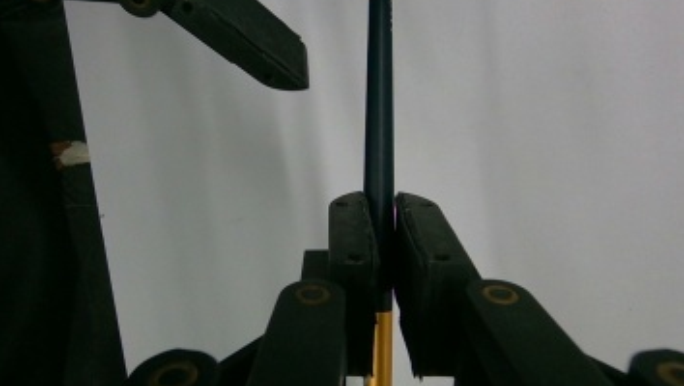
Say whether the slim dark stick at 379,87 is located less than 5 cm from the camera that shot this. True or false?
false
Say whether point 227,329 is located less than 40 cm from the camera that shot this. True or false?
true
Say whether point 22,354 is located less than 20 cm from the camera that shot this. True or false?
false
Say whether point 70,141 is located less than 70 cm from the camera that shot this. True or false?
true
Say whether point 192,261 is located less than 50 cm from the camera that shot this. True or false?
true
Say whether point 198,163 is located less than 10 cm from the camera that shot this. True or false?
false
